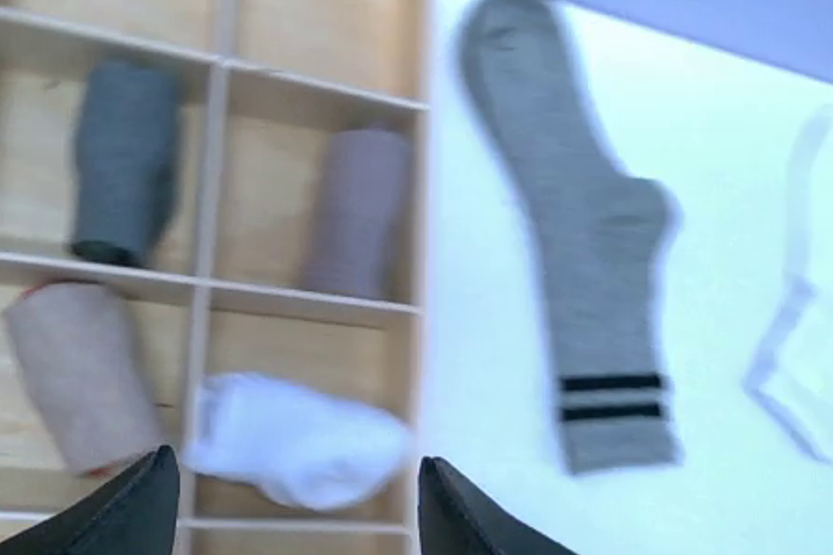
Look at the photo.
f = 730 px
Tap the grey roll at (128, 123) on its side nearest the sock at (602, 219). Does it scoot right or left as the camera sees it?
Left.

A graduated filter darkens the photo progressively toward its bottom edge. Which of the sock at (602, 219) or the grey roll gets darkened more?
The sock.

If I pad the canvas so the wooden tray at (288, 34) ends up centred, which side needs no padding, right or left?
Right.

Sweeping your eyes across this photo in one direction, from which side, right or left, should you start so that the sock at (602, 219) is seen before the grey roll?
Right.

